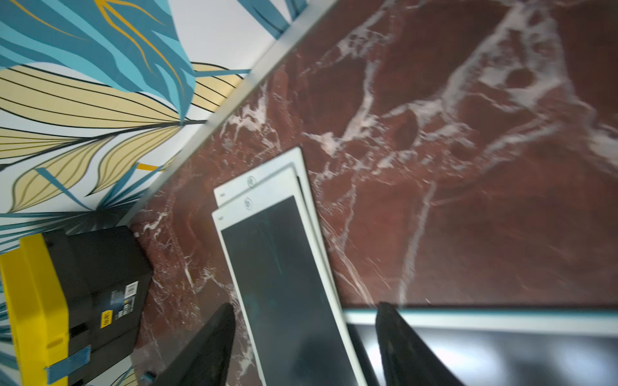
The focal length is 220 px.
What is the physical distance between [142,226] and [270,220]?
1.249ft

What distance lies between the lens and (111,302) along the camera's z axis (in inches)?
16.40

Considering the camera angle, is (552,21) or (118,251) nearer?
(552,21)

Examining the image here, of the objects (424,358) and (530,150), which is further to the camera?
(530,150)

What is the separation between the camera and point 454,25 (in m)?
0.15

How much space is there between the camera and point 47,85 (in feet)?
0.65

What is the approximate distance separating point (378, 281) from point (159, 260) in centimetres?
44.1

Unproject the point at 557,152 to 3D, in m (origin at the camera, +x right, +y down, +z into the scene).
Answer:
(0.153, -0.021, 0.131)

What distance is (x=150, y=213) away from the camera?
17.25 inches

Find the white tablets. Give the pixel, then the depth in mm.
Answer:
(284,267), 252 mm

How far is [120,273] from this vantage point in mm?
417

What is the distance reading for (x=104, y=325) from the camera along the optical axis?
1.433 feet

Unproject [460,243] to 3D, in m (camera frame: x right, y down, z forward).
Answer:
(0.118, 0.038, 0.162)

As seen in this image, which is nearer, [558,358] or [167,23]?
[558,358]

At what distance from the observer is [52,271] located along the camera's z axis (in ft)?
1.17

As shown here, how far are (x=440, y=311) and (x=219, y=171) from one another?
11.37 inches

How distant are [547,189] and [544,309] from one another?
7.4 centimetres

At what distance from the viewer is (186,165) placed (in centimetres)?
34.9
